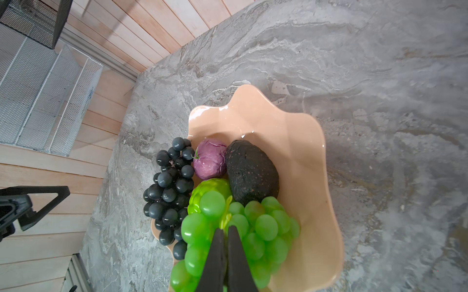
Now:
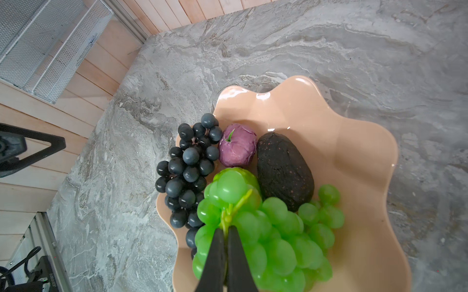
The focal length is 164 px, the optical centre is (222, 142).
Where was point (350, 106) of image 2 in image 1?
[305, 97]
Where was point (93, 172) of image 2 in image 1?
[110, 208]
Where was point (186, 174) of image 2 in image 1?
[163, 196]
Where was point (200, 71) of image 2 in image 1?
[181, 96]
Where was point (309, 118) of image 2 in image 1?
[264, 119]
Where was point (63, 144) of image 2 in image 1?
[67, 192]
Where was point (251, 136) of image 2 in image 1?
[218, 149]
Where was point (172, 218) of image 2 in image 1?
[160, 237]
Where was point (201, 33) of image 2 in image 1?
[178, 61]
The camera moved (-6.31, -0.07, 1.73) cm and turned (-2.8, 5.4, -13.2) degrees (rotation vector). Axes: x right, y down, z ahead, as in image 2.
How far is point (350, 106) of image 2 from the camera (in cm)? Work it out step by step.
Same point in image 1: (305, 97)
Lens distortion: small
Corrected for the turn = (305, 97) rotated by (2.8, -5.4, 13.2) degrees = (296, 108)
Parallax in x = 296 − 350 = -54 px
Pixels from centre = 296 − 222 = 74 px
Depth = (focal length × move right − pixels from centre × move ahead) / parallax = (164 × (-6.31) − 74 × 1.73) / (-54) = (-1034.84 − 128.02) / (-54) = -1162.86 / (-54) = 21.5 cm
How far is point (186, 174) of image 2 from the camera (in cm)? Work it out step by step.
Same point in image 1: (163, 196)
Lens distortion: small
Corrected for the turn = (163, 196) rotated by (2.8, -5.4, 13.2) degrees = (136, 172)
Parallax in x = 136 − 186 = -50 px
Pixels from centre = 136 − 222 = -86 px
Depth = (focal length × move right − pixels from centre × move ahead) / parallax = (164 × (-6.31) − (-86) × 1.73) / (-50) = (-1034.84 − (-148.78)) / (-50) = -886.06 / (-50) = 17.7 cm
